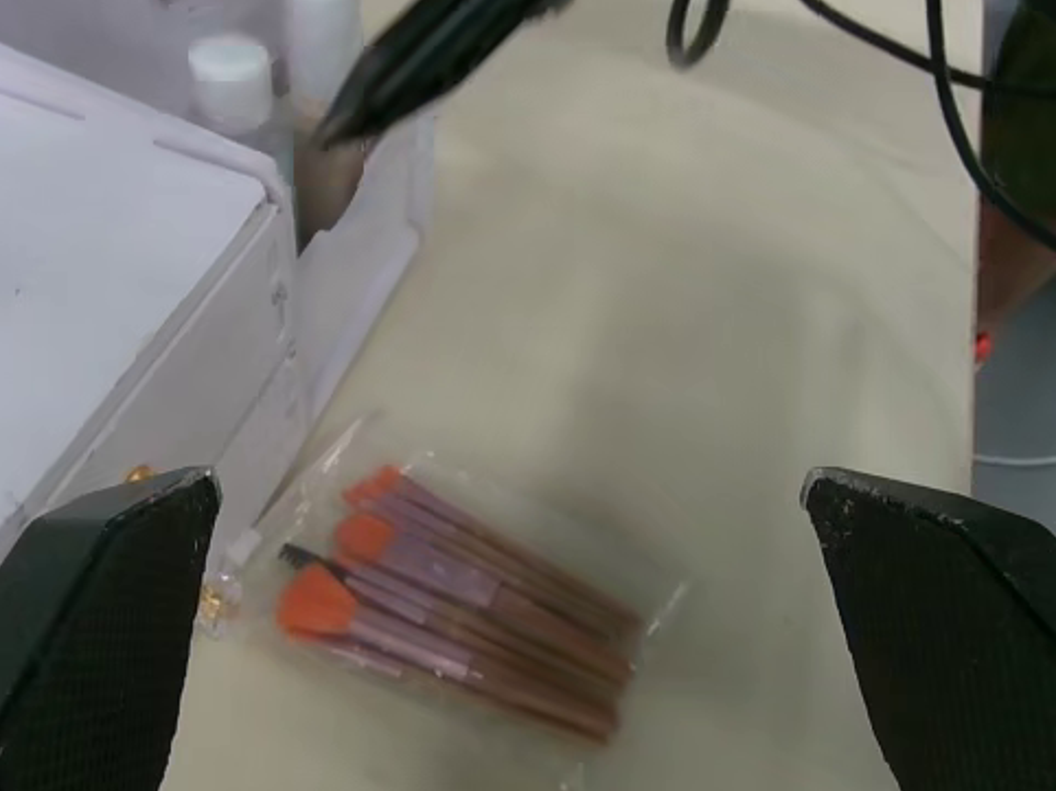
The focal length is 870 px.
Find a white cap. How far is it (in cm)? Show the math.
Pixel: (231, 69)
Edges: (195, 90), (271, 79)
Apparent size = sqrt((271 - 195)**2 + (90 - 79)**2) = 77 px
Actual size ~ 2.2 cm
Depth = focal length * actual size / apparent size = 870 * 2.2 / 77 = 24.9 cm
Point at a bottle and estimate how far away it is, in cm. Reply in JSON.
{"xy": [325, 38], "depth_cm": 26.3}
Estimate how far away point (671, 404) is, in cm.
32.9
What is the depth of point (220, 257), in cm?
19.6
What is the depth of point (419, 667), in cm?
26.1
